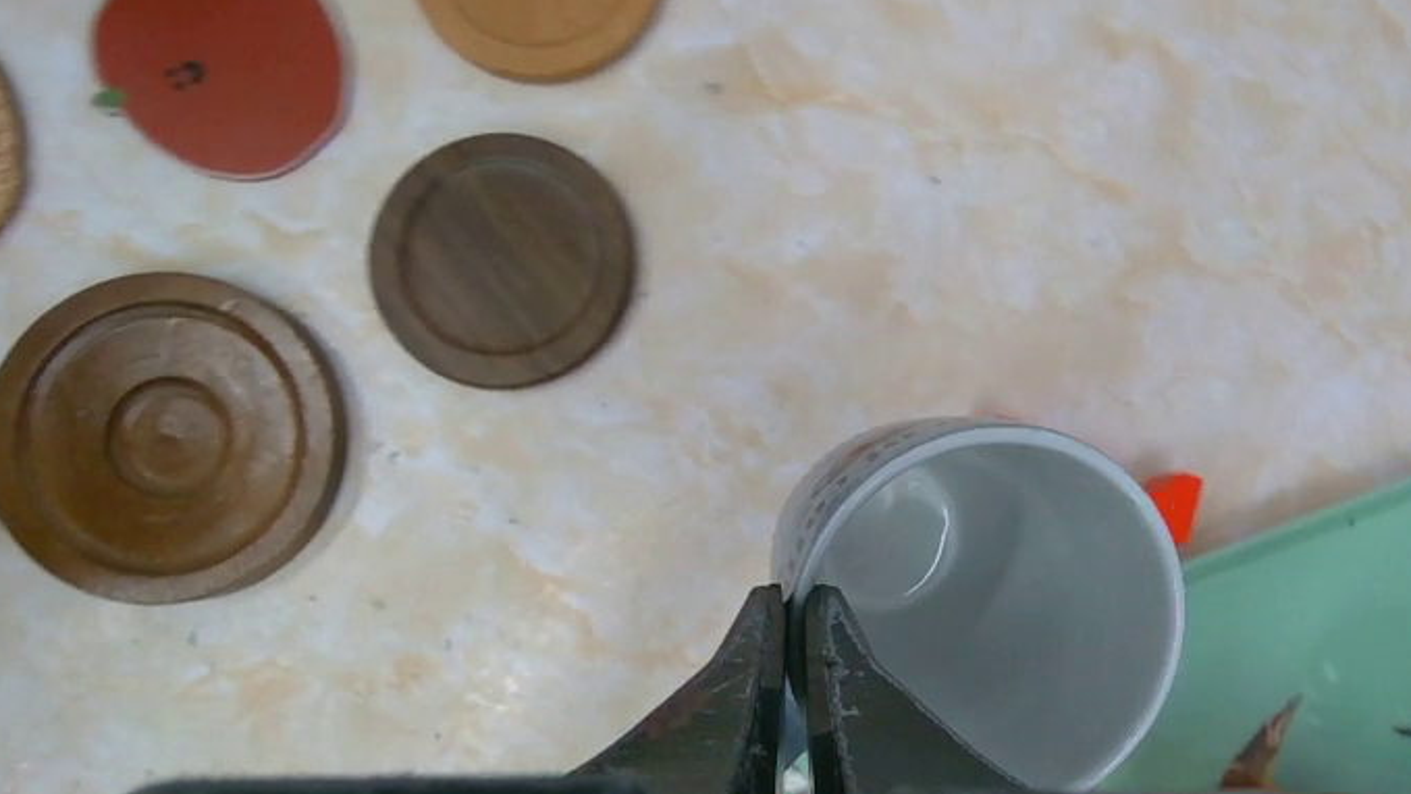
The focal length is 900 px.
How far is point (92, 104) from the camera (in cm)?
30.6
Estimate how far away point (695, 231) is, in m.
0.322
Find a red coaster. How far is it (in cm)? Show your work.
Position in the image: (225, 61)
Endpoints: (98, 78), (345, 78)
Apparent size = 345 - 98 = 247 px
Physical size: about 8.2 cm
Distance = focal length * physical size / apparent size = 900 * 8.2 / 247 = 29.9 cm
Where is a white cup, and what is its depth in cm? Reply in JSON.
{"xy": [1025, 601], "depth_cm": 18.6}
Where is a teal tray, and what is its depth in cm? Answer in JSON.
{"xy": [1378, 601], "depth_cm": 33.3}
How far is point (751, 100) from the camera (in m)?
0.327
